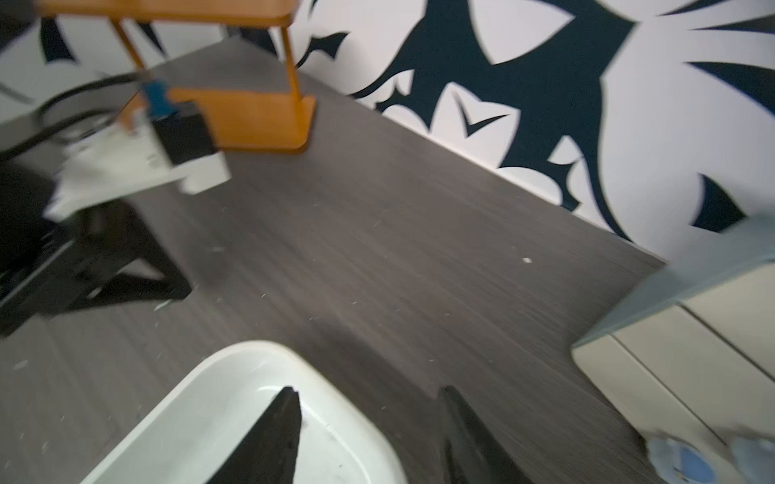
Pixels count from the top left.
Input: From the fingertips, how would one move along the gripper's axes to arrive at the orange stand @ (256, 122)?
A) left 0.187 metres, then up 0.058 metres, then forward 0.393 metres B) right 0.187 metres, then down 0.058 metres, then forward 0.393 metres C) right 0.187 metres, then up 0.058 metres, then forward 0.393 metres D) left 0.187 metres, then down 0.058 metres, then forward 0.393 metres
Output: A
